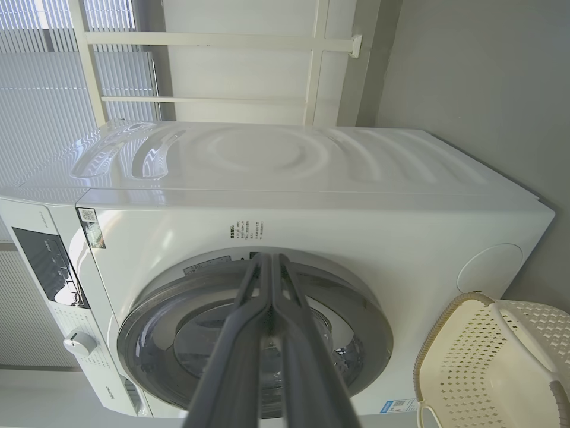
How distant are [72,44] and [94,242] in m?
0.856

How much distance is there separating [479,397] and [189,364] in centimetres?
53.1

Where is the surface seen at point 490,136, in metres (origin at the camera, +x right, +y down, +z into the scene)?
(0.377, -0.143, 0.554)

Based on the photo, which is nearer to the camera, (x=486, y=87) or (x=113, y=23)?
(x=486, y=87)

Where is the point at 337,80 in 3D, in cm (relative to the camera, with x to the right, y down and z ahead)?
(17.9, -45.8, 100.4)

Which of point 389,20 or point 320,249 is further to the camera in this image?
point 389,20

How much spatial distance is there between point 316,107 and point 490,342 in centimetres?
83.0

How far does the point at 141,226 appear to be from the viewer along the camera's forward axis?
0.372 metres

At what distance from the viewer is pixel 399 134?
0.645 m

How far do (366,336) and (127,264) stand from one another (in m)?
0.373

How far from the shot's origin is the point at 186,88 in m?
0.961

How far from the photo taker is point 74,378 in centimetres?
148.2

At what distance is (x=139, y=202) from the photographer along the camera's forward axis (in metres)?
0.368

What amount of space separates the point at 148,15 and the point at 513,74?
96.8 cm

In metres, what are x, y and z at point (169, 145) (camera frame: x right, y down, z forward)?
(-0.216, -0.129, 0.526)

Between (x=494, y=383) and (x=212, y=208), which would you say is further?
(x=494, y=383)

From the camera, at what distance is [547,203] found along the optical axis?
443mm

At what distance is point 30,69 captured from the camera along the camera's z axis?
86.6 cm

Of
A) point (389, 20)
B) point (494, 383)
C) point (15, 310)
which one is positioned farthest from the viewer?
point (15, 310)

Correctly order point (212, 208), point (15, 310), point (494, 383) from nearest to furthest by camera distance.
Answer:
point (212, 208), point (494, 383), point (15, 310)

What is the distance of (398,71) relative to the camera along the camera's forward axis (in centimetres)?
86.7

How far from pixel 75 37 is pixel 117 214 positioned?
2.818 ft

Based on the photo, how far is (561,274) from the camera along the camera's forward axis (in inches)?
16.65
